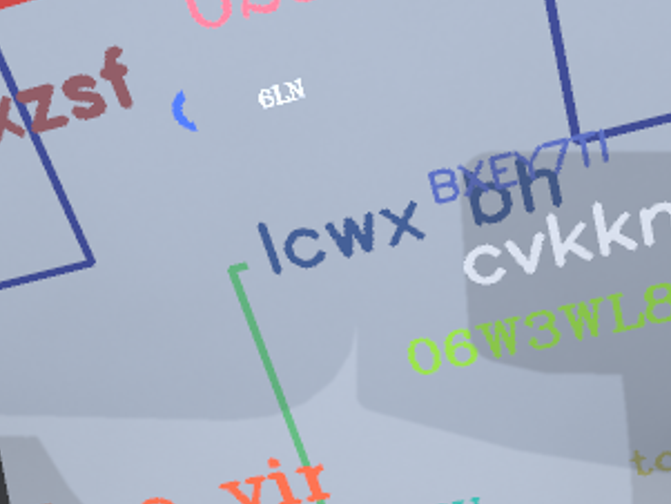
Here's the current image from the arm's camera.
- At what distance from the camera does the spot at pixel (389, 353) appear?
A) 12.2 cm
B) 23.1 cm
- A)
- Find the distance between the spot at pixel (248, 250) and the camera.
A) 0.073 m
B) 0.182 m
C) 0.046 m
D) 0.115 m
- D)
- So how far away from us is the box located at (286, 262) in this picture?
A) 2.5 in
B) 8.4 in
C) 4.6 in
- C)
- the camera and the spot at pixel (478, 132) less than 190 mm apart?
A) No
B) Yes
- B)
